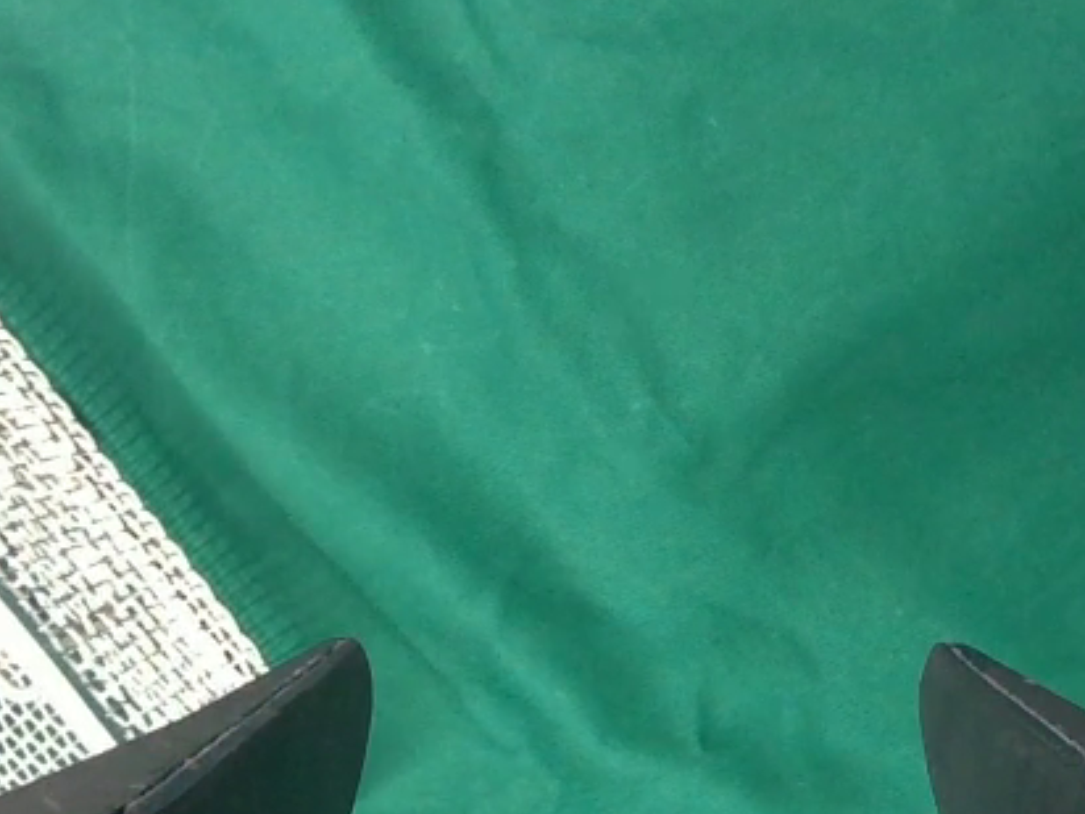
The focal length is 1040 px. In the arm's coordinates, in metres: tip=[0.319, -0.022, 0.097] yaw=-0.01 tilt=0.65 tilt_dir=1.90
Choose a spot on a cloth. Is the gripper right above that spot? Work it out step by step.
Cloth: at (730, 285)
Spot straight below the gripper: (732, 496)
Gap right in the picture: about -0.001 m
Gap up in the picture: about 0.047 m
Picture right, in the arm's axes = (cos(yaw), sin(yaw)) = (cos(-0.01), sin(-0.01)) = (1.000, -0.010)
Picture up, in the arm's axes = (-sin(yaw), cos(yaw)) = (0.010, 1.000)
Move = gap right * picture right + gap up * picture up = -0.001 * (1.000, -0.010) + 0.047 * (0.010, 1.000) = (-0.001, 0.047) m
New position = tip + move = (0.319, -0.022) + (-0.001, 0.047) = (0.318, 0.025) m
Length of the move = sqrt((-0.001)^2 + 0.047^2) = 0.047 m
Lined up (within 0.02 m)? 0.047 >= 0.02, so no
